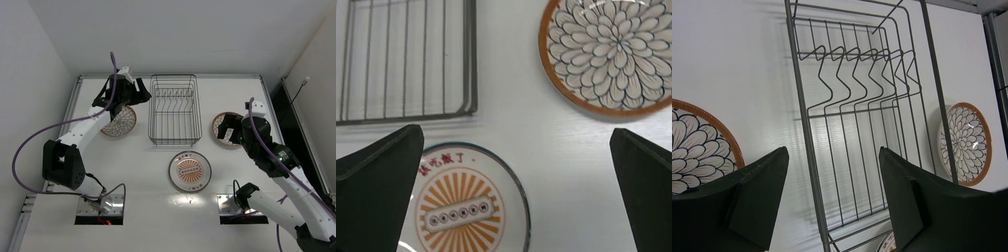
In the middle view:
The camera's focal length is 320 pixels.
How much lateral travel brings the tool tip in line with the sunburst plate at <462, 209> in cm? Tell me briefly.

Looks like 7 cm to the left.

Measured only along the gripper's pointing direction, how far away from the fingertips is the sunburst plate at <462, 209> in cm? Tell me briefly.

Around 7 cm to go.

